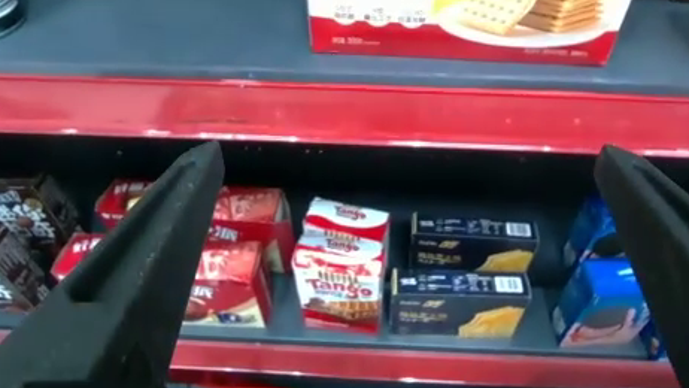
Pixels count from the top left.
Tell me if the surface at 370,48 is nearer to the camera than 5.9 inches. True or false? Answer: False
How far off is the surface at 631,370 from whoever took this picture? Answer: Its depth is about 24.1 inches.
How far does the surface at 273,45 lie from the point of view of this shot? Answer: Roughly 13.7 inches.
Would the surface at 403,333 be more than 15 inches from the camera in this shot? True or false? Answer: True
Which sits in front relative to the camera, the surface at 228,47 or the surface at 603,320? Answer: The closer one is the surface at 228,47.
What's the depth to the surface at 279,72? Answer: Roughly 12.9 inches from the viewpoint.
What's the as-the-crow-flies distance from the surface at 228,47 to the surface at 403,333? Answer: My estimate is 17.3 inches.
